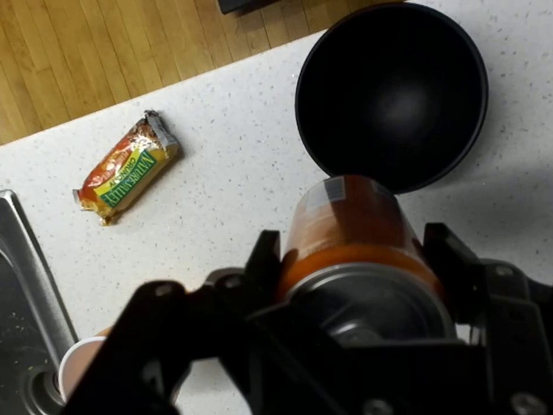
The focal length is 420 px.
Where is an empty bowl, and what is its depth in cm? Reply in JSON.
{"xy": [390, 98], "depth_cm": 33.2}
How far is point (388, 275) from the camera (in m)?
0.12
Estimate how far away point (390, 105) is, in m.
0.33
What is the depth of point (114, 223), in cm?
41.3
